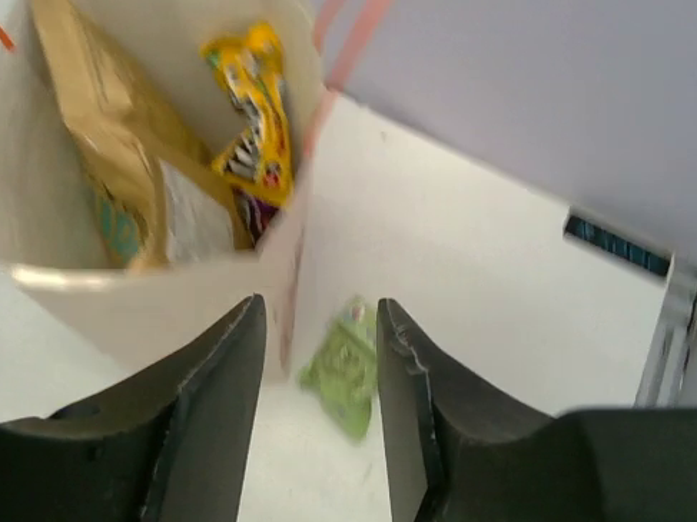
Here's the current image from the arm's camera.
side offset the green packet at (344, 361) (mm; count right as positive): 5
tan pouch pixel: (100, 112)
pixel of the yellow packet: (255, 112)
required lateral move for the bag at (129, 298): left
